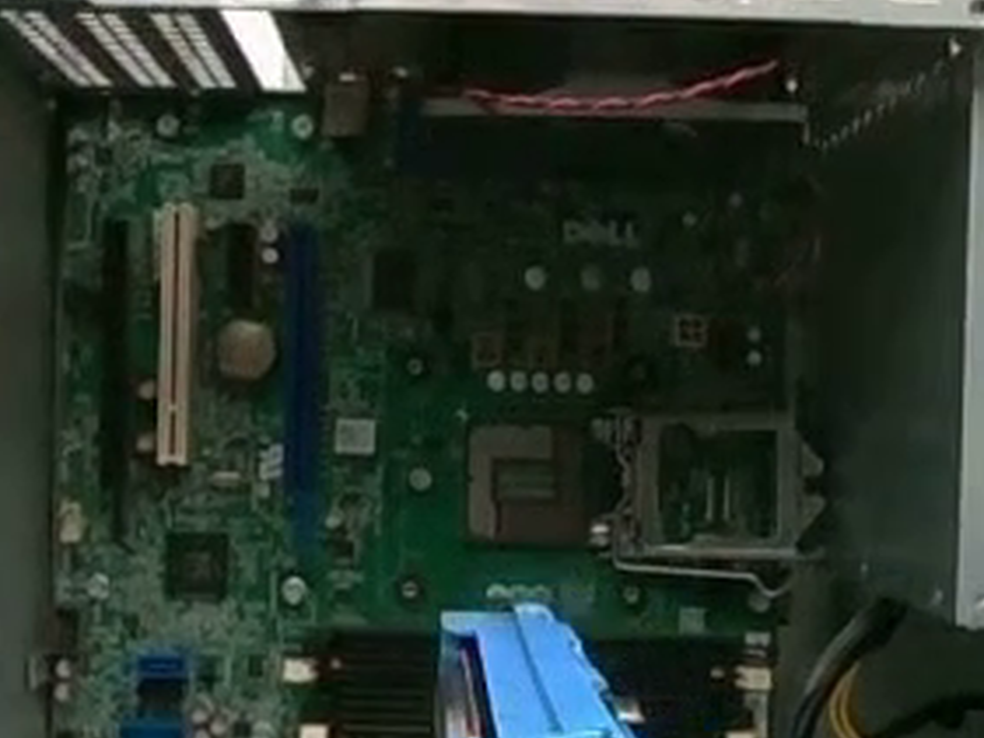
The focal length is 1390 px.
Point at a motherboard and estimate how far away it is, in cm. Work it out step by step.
Pixel: (407, 369)
Edges: (57, 466), (814, 466)
Span in the image = 814 - 57 = 757 px
Real span: about 24.8 cm
Depth = focal length * real span / span in the image = 1390 * 24.8 / 757 = 45.5 cm
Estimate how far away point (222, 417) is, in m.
0.46
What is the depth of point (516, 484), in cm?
46.5
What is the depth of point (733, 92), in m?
0.32
